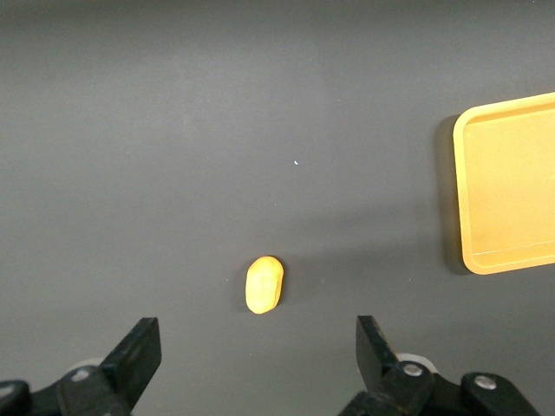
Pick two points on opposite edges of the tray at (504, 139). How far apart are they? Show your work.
True size ≈ 26.1 cm
Edge pixels: (504, 102), (504, 270)
Apparent size = 270 - 102 = 168 px
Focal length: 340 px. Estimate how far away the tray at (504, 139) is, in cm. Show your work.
Depth = focal length · true size / apparent size = 340 · 26.1 / 168 = 52.8 cm
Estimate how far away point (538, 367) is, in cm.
59.6
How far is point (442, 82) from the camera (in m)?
0.506
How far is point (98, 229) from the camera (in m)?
0.548
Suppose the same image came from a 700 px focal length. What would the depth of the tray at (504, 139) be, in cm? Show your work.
Depth = focal length · true size / apparent size = 700 · 26.1 / 168 = 108.8 cm
